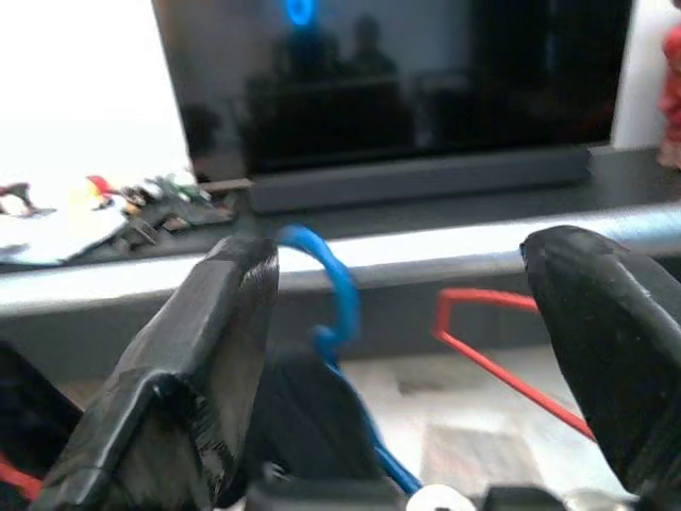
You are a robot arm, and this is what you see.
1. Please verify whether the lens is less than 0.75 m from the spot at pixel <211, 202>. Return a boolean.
False
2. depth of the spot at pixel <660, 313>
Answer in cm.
About 6.2 cm
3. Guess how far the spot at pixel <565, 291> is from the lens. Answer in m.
About 0.080 m
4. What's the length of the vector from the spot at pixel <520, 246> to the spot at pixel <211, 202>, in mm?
About 1031 mm
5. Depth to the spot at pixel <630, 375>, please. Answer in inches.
About 2.6 in
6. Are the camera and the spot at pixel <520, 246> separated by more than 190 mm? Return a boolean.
False
